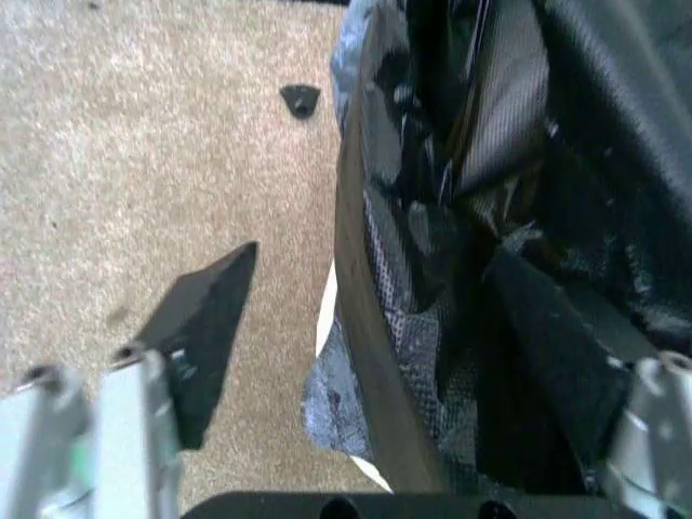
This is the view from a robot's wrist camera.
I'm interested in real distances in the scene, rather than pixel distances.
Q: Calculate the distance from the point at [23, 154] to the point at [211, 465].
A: 29.5 cm
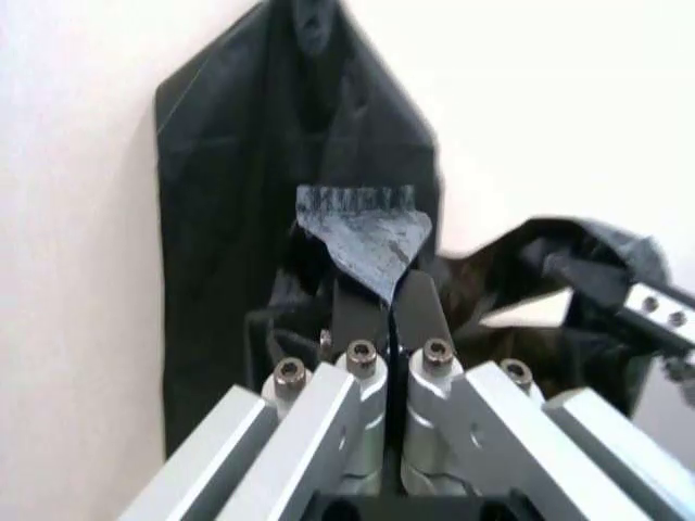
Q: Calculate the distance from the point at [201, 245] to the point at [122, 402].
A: 16.1 cm
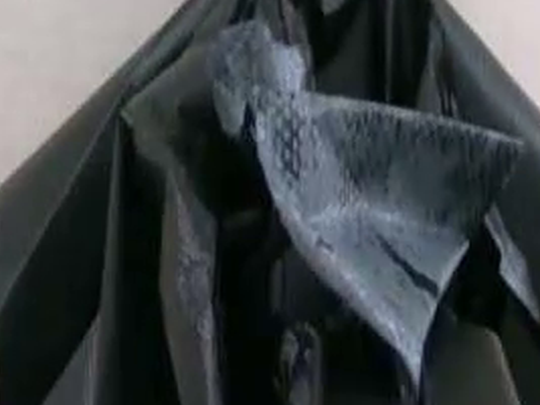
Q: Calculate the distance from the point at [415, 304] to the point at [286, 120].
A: 3.3 cm
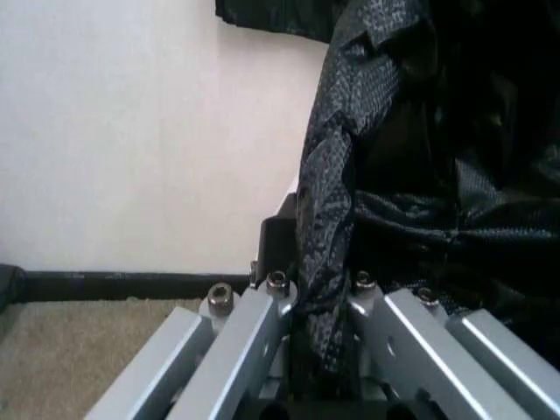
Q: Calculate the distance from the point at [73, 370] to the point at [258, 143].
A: 40.6 cm
